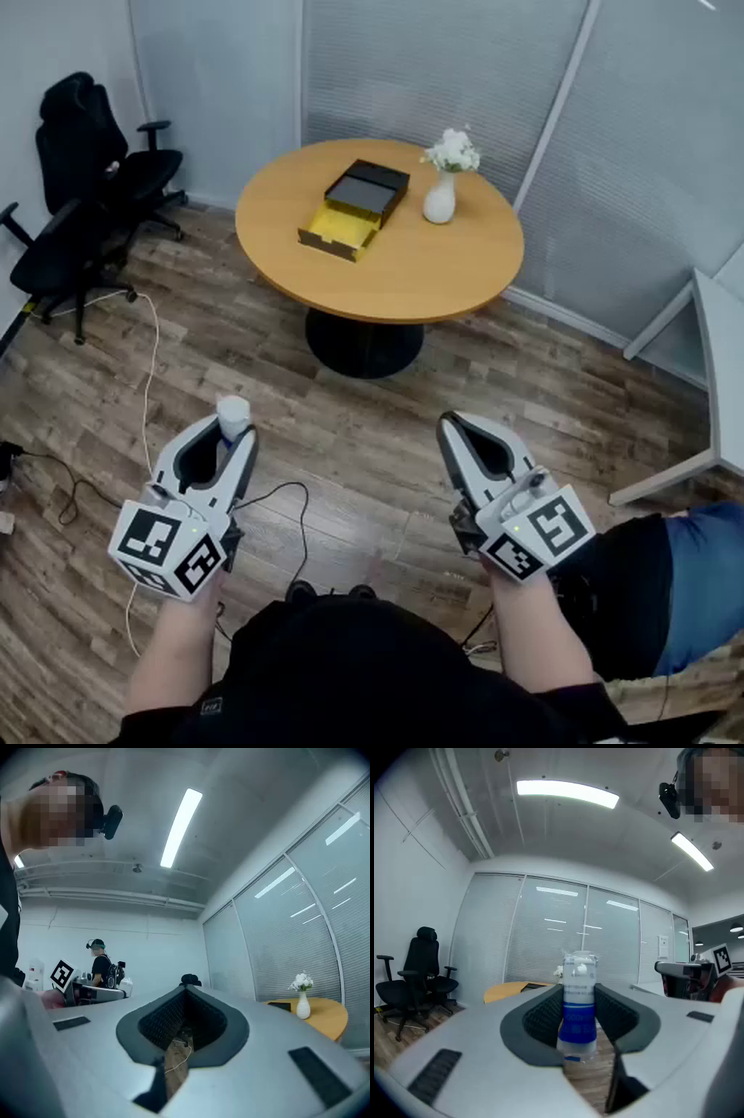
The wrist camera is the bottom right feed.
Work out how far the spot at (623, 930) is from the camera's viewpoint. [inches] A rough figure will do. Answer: 66 inches
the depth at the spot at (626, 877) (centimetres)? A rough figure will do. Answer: 188 centimetres
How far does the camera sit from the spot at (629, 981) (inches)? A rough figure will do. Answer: 61 inches
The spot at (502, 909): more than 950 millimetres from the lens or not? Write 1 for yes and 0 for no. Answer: 1
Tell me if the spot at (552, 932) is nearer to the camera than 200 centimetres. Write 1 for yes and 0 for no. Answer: 1
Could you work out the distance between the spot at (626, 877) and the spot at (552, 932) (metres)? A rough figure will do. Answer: 1.92 metres
